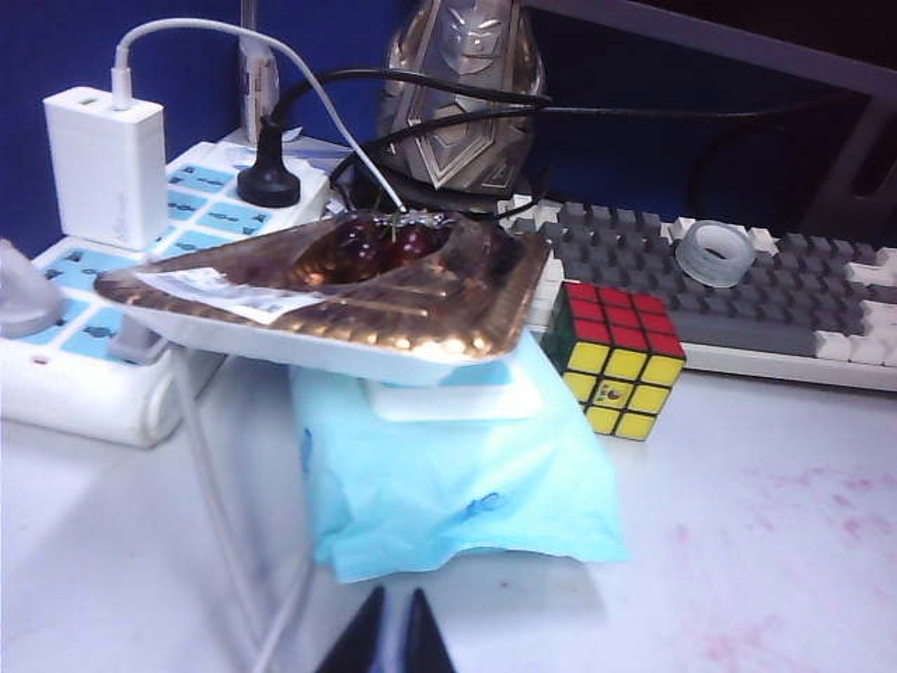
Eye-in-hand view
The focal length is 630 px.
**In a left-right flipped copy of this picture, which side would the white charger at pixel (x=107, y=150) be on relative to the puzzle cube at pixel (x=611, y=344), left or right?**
right

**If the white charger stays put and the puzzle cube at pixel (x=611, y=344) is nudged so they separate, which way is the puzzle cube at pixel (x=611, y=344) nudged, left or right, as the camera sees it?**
right

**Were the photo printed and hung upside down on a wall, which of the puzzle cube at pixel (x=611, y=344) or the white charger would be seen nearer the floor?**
the white charger

